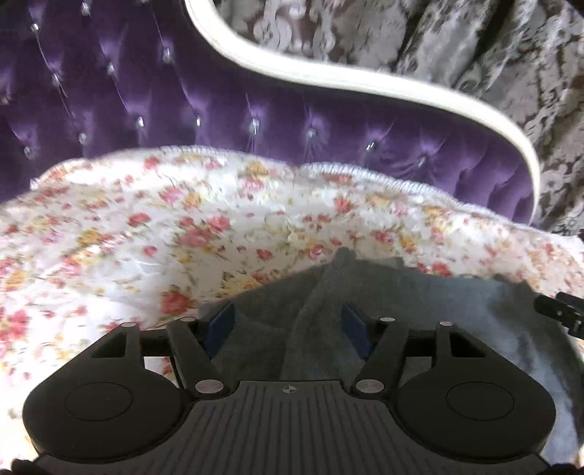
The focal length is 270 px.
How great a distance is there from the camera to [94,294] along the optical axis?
16.8 centimetres

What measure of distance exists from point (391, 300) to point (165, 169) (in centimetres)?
28.5

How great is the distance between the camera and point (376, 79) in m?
0.37

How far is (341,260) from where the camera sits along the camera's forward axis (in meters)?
0.21

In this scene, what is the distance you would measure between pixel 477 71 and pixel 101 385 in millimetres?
571

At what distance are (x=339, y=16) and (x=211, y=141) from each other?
32.0 cm

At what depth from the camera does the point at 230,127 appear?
0.39 meters

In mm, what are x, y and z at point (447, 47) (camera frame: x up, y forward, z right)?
(333, 310, 269)

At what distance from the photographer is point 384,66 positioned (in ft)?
1.20

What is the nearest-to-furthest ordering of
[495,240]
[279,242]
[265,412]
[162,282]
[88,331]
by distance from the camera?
[265,412] < [88,331] < [162,282] < [279,242] < [495,240]

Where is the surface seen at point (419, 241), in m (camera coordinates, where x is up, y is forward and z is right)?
(0.003, 0.299, 0.156)

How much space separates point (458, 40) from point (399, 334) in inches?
19.66

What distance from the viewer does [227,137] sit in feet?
1.31

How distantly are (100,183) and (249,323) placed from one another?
0.28 metres

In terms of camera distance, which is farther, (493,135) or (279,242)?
(493,135)

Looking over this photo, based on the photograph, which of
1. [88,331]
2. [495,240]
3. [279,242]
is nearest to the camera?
[88,331]

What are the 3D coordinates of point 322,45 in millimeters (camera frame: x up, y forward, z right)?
(344, 377, 59)

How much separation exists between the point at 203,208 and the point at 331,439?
0.857ft

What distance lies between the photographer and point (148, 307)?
0.17 metres

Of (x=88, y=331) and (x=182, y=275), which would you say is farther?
(x=182, y=275)

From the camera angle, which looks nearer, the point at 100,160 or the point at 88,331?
the point at 88,331

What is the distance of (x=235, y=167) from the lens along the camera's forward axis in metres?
0.32

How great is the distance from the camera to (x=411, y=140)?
39.2 centimetres
